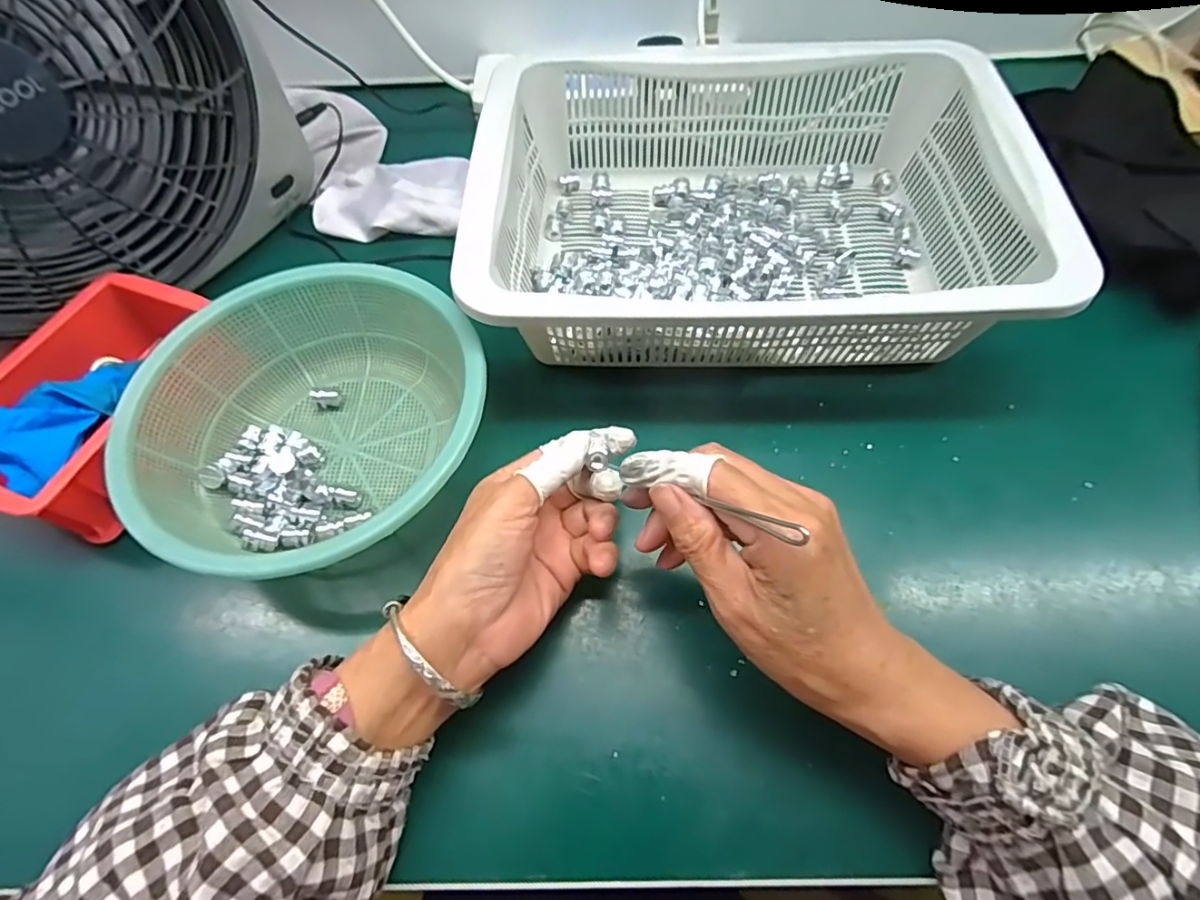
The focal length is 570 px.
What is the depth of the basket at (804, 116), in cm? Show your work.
Opposite edges: (450, 270), (1098, 254)
Real size: about 43.4 cm
Apparent size = sqrt((1098 - 450)^2 + (270 - 254)^2) = 648 px
Depth = focal length * real size / apparent size = 570 * 43.4 / 648 = 38.2 cm
